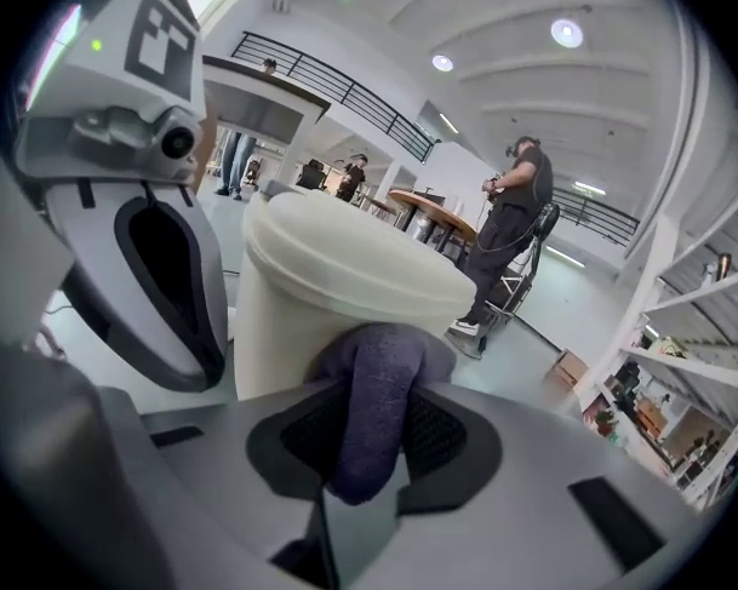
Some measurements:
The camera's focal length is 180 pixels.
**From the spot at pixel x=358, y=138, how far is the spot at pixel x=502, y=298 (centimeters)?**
509.9 cm

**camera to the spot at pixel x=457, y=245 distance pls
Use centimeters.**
203.2 cm

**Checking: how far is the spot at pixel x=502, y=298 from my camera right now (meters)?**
2.137 m

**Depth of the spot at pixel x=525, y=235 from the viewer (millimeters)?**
911 mm

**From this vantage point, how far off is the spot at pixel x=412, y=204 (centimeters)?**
149.3 cm

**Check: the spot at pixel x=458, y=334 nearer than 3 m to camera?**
yes

